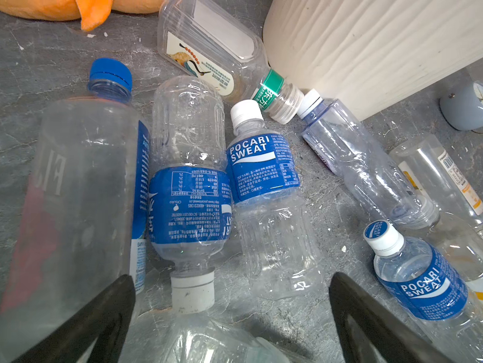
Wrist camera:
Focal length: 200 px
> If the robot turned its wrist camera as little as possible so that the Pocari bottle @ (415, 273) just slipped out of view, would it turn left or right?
left
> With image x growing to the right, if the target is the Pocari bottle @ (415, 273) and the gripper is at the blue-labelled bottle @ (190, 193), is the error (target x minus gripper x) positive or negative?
positive
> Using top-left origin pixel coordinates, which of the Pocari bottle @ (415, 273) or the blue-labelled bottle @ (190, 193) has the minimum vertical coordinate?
the blue-labelled bottle
